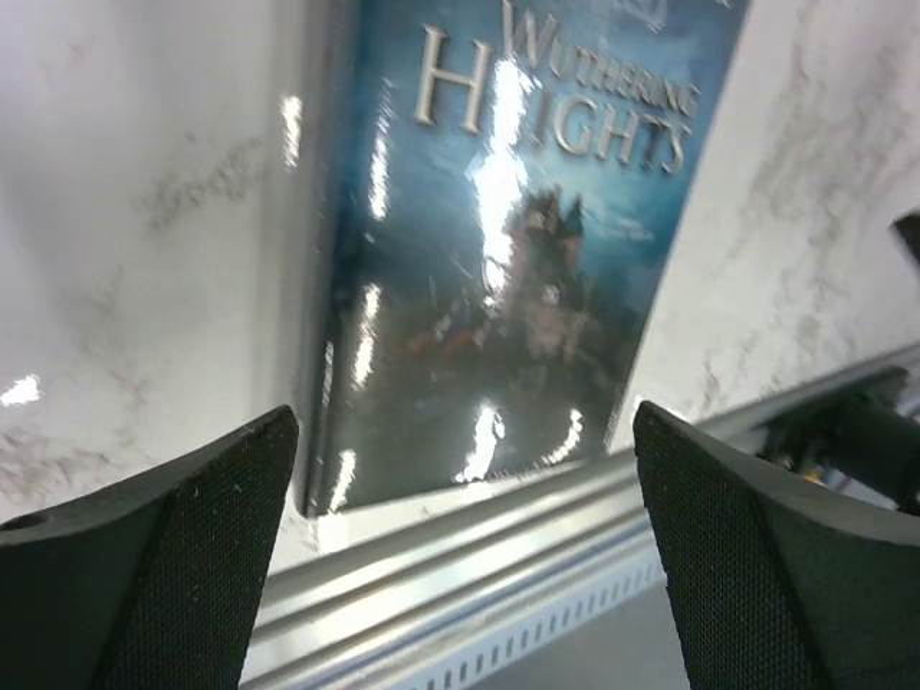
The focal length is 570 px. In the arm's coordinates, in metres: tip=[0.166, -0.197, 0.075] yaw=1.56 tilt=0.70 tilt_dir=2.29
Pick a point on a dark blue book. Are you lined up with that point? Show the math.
Dark blue book: pixel (525, 140)
Spot straight below the gripper: (390, 356)
Offset right in the image ≈ 0.049 m
Offset up in the image ≈ 0.065 m
Image right, in the arm's axes = (cos(yaw), sin(yaw)) = (cos(1.56), sin(1.56)) = (0.011, 1.000)
Image up, in the arm's axes = (-sin(yaw), cos(yaw)) = (-1.000, 0.011)
Move = offset right · image right + offset up · image up = 0.049 · (0.011, 1.000) + 0.065 · (-1.000, 0.011) = (-0.064, 0.050) m
New position = tip + move = (0.166, -0.197) + (-0.064, 0.050) = (0.102, -0.147) m
Length of the move = √((-0.064)² + 0.050²) = 0.081 m
Lined up (within 0.02 m)? 0.081 ≥ 0.02, so no
